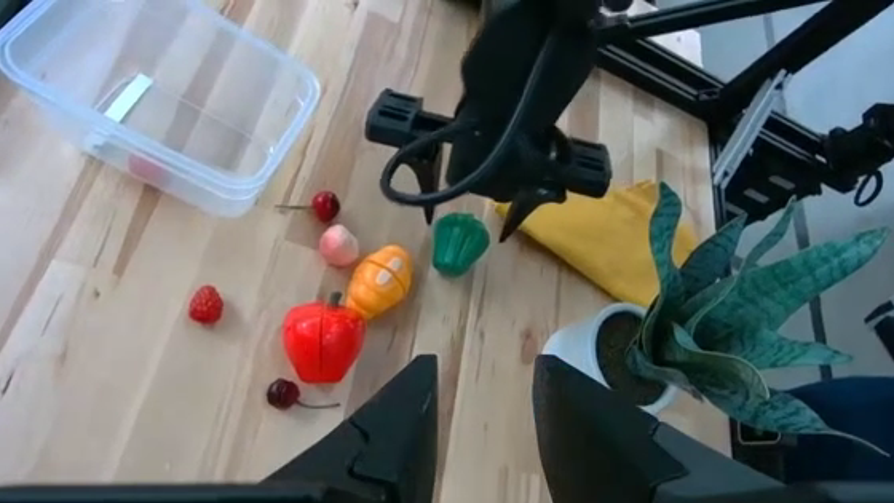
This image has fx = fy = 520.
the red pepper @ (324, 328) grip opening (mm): 56
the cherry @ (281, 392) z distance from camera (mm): 365
